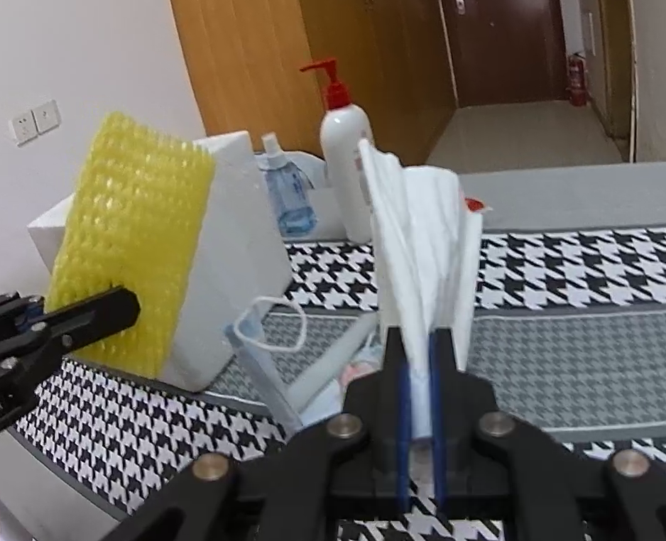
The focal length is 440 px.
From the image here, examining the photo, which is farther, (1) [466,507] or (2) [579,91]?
(2) [579,91]

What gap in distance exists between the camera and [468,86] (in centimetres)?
351.0

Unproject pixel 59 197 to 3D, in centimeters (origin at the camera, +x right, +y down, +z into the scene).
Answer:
(-89.0, -20.2, 118.0)

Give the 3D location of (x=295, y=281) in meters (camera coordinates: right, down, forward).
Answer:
(-0.040, 0.012, 0.456)

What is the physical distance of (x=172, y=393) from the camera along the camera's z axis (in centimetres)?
35.6

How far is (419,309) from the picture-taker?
0.376 ft

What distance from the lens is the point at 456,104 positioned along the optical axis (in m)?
3.643

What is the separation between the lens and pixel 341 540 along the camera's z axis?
211 mm

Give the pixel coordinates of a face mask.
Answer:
(268, 327)

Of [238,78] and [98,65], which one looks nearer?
[98,65]

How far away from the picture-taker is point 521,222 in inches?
16.59

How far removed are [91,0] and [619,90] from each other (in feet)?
9.279

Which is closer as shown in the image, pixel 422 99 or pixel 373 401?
pixel 373 401

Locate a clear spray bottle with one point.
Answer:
[286,192]

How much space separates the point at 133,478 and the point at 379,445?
11.55 inches

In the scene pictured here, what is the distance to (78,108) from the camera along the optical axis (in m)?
1.202

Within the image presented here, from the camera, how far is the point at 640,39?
129.9cm

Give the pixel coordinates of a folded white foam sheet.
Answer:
(426, 242)

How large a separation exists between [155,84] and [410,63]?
1.595 m

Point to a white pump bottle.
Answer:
(346,164)

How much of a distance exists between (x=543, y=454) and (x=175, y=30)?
1907mm
